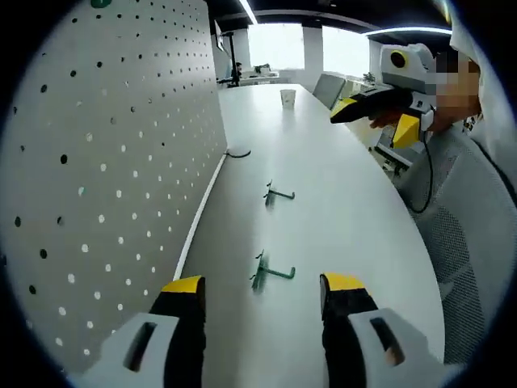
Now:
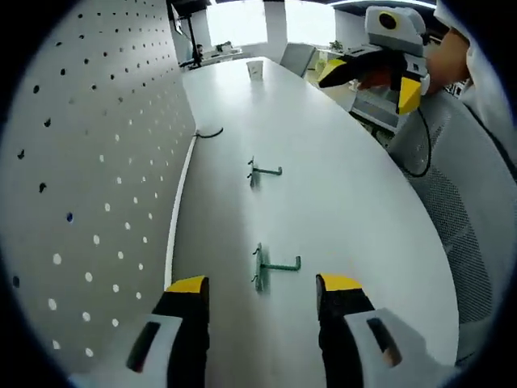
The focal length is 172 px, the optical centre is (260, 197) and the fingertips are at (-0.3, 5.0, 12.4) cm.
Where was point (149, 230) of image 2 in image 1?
[165, 239]
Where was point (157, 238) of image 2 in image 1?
[172, 247]
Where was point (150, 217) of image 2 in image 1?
[169, 230]
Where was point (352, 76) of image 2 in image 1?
[363, 114]
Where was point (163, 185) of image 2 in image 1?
[186, 202]
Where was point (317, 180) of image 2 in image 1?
[325, 207]
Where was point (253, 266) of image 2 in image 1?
[253, 269]
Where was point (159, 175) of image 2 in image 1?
[184, 194]
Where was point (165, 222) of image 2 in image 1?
[182, 235]
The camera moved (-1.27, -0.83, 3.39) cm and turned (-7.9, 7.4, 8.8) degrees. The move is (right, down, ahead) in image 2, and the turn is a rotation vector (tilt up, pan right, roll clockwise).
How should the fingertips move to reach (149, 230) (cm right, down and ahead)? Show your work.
Same point in image 1: (165, 239)
Lens distortion: too large to triangulate
Depth by eye: about 13.6 cm
Right of the camera: about -10.7 cm
Down from the camera: about 3.2 cm
From the fingertips = (right, down, depth) - fingertips = (-10.7, 3.2, 13.6) - (-0.3, 5.0, 12.4) = (-10.4, -1.8, 1.2) cm
If I closed now, would that point be between the fingertips? no
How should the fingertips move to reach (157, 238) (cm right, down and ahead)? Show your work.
Same point in image 1: (172, 247)
Lens distortion: too large to triangulate
Depth by eye: about 14.9 cm
Right of the camera: about -10.6 cm
Down from the camera: about 4.2 cm
From the fingertips = (right, down, depth) - fingertips = (-10.6, 4.2, 14.9) - (-0.3, 5.0, 12.4) = (-10.3, -0.8, 2.5) cm
If I closed now, would that point be between the fingertips? no
